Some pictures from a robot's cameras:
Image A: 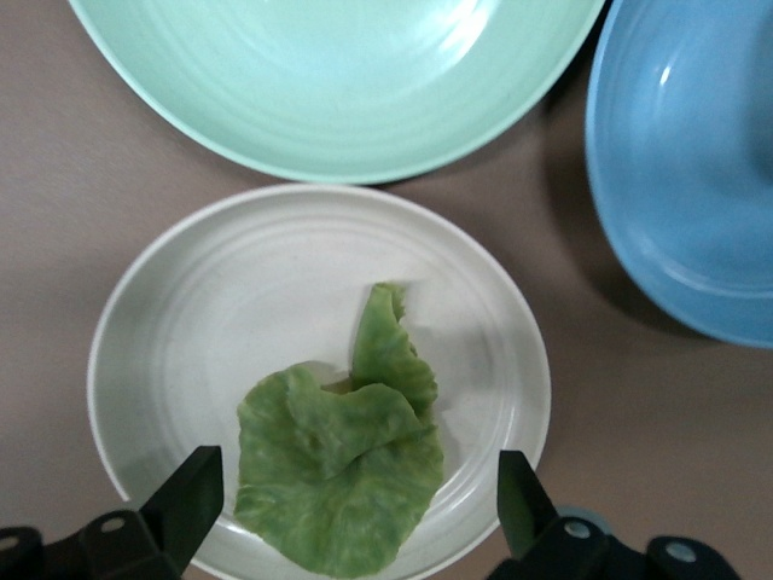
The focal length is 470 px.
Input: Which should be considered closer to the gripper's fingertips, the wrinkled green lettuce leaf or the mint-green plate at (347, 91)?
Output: wrinkled green lettuce leaf
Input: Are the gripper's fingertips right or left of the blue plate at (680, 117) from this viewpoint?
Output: left
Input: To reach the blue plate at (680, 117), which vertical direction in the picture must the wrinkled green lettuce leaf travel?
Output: up
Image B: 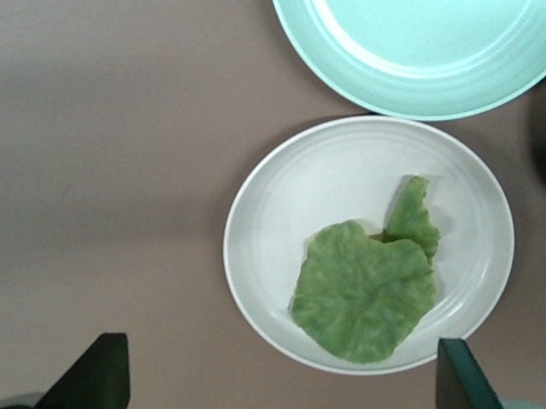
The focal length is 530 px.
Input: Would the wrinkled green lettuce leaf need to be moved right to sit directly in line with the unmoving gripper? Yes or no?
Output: no
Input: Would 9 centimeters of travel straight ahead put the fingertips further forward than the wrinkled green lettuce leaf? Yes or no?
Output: no
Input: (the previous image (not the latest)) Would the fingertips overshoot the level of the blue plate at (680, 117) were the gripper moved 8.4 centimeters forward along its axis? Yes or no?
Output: yes
